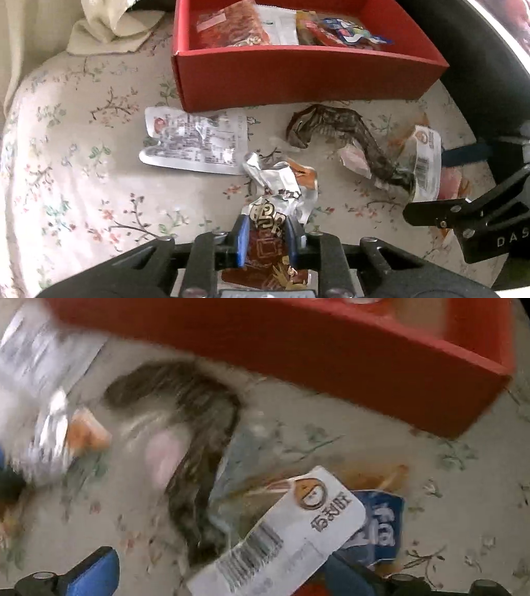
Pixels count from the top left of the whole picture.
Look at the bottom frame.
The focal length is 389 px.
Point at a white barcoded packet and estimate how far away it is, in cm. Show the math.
Pixel: (277, 547)
Edge pixels: (252, 528), (304, 581)
Size in pixels = √((304 - 252)² + (581 - 528)²) = 74 px
Real size ≈ 3.1 cm
Distance from the camera = focal length · real size / size in pixels = 389 · 3.1 / 74 = 16.3 cm
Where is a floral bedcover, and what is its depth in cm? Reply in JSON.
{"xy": [475, 490], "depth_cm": 18.0}
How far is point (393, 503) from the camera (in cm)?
17.3
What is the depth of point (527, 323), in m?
0.203
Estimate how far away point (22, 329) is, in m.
0.248
